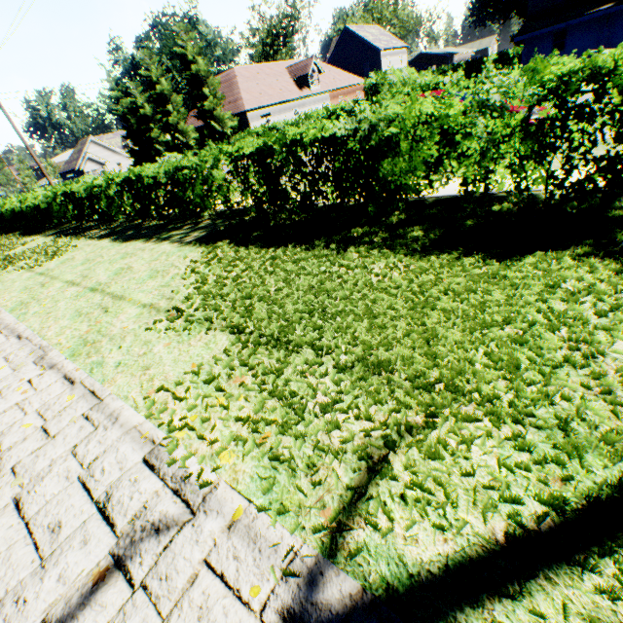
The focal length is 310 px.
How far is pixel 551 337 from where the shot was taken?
253 centimetres

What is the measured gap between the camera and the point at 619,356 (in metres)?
2.30

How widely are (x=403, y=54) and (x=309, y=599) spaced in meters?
70.6

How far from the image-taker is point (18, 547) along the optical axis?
7.16 ft

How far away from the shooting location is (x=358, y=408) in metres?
2.45

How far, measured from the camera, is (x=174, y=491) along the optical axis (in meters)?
2.25

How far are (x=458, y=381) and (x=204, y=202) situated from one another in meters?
9.19

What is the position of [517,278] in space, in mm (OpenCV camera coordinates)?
(2157, -342, 3264)

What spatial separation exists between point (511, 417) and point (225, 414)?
2218 millimetres

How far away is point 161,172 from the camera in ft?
29.1

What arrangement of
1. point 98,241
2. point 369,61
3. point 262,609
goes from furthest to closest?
point 369,61 > point 98,241 > point 262,609

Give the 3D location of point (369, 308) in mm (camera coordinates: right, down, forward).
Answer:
(651, -38, 3500)

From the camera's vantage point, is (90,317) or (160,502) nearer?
(160,502)

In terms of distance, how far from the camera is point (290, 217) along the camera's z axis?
7.46m

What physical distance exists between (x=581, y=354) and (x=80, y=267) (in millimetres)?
10535

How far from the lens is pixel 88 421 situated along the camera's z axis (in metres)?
3.12

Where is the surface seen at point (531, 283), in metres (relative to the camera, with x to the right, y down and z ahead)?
(2.25, -0.28, 3.19)

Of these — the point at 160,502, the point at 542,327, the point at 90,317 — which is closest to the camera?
the point at 160,502

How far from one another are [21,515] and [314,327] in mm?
2849

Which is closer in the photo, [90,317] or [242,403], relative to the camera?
[242,403]

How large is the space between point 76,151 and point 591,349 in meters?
81.5

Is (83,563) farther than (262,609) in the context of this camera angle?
Yes

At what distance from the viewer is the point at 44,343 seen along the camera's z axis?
16.2ft
